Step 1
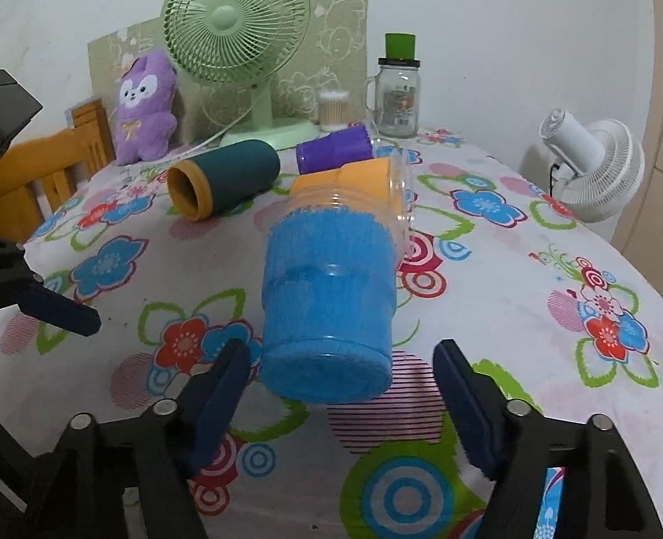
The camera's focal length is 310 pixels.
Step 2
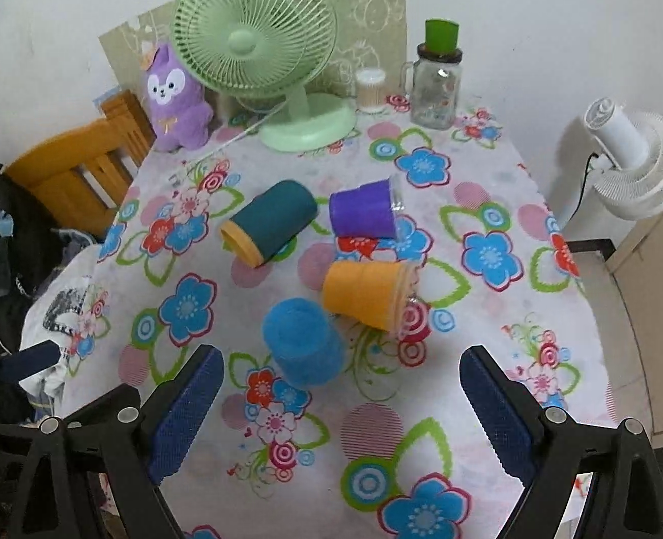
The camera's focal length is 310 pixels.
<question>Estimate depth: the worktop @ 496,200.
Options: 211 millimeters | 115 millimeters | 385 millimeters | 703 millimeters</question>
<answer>385 millimeters</answer>
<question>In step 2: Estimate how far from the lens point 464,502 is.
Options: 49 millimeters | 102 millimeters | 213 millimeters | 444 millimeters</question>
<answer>213 millimeters</answer>
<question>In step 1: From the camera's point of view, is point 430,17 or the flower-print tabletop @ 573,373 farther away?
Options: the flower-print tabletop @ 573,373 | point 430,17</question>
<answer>point 430,17</answer>
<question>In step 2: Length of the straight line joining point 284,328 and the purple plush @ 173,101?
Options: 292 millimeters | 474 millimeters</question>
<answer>474 millimeters</answer>
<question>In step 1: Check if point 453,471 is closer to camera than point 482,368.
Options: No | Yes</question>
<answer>Yes</answer>
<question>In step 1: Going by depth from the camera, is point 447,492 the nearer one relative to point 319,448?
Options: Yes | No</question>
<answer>Yes</answer>
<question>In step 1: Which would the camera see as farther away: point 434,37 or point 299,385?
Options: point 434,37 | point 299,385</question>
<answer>point 434,37</answer>
